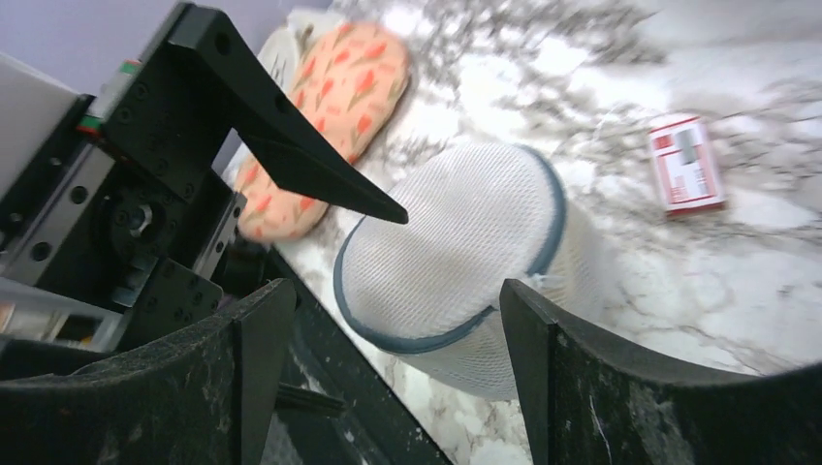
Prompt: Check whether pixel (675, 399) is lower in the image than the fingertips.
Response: yes

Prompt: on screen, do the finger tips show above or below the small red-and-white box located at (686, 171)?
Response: below

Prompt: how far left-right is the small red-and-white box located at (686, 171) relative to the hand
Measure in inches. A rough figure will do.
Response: right: 8 inches

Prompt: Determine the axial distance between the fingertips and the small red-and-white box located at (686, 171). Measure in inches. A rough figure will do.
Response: 6 inches

